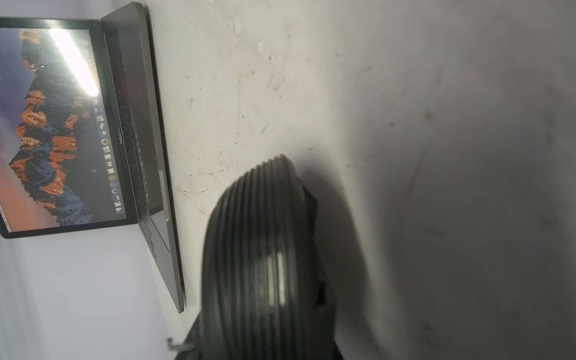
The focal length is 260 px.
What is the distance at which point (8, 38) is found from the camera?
29.6cm

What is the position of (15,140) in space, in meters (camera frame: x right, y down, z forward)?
(-0.390, -0.053, 0.342)

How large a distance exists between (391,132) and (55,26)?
1.448 ft

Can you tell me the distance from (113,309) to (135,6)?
0.511 m

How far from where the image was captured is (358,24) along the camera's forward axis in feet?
0.208

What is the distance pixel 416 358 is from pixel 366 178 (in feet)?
0.152

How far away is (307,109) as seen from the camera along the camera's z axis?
8.3 centimetres

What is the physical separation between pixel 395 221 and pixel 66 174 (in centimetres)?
48.4

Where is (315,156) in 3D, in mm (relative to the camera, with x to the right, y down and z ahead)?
(8, -7, 85)

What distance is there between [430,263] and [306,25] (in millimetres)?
66

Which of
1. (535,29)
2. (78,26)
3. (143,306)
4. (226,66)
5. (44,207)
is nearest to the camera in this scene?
(535,29)

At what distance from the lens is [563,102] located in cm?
4.3

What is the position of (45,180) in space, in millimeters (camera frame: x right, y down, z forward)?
(-374, 1, 375)

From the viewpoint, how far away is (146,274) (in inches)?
20.61

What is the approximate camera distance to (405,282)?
0.072 metres

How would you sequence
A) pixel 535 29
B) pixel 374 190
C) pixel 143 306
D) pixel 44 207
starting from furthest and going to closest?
pixel 143 306, pixel 44 207, pixel 374 190, pixel 535 29

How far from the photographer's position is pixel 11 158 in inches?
13.71

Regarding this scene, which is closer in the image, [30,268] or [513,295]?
[513,295]

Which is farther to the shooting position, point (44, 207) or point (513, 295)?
point (44, 207)

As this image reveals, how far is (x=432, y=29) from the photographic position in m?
0.052

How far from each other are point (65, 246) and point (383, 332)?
22.67 inches

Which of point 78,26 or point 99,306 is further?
point 99,306

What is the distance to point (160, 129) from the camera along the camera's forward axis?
229 mm
